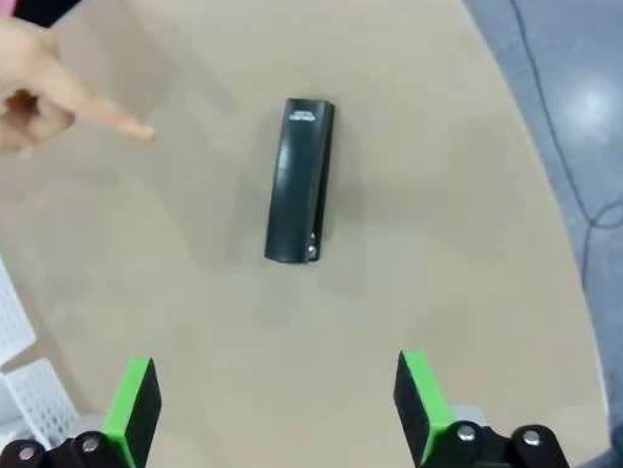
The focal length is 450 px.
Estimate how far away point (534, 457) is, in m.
0.079
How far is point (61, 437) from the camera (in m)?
0.392
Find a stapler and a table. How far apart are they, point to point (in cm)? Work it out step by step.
Stapler: at (299, 181), depth ≈ 28.5 cm
Table: at (454, 241), depth ≈ 31.1 cm
Gap across the image ≈ 12.3 cm
Depth gap = 31.1 − 28.5 = 2.6 cm
Straight-line distance = √(gap across the image² + depth gap²) = √(12.3² + 2.6²) = 12.6 cm
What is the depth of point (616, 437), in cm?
110.4
